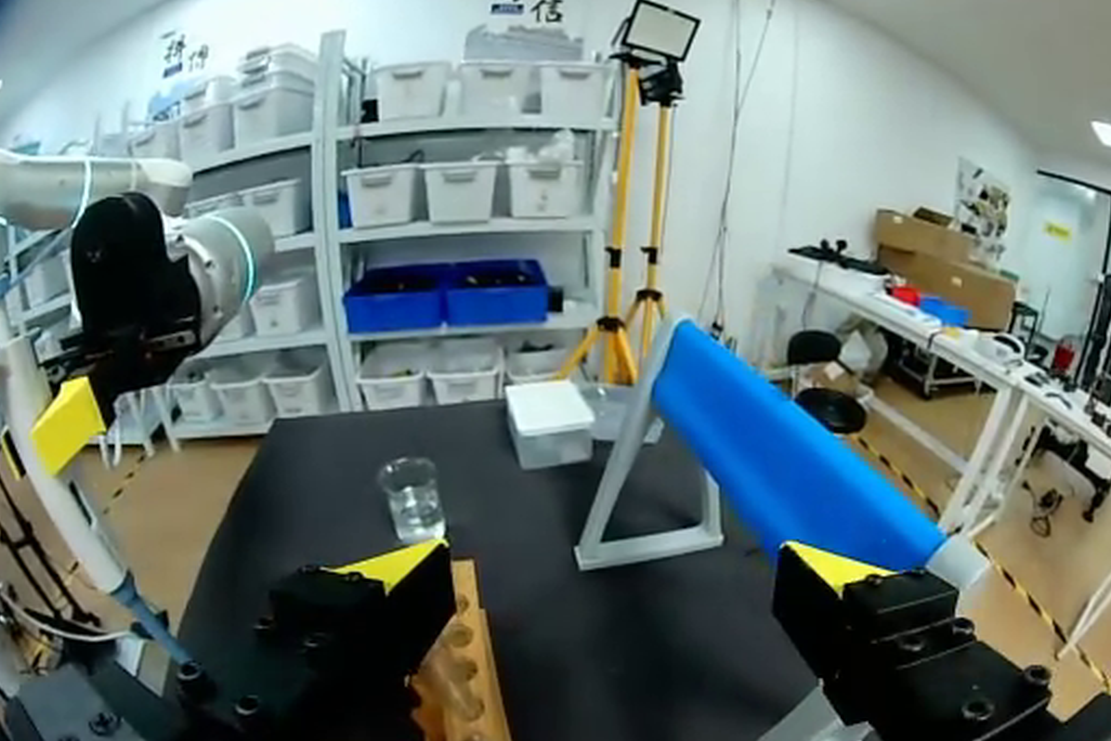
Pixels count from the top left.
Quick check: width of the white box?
4.4 inches

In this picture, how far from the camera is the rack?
8.2 inches

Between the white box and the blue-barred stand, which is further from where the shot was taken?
the white box

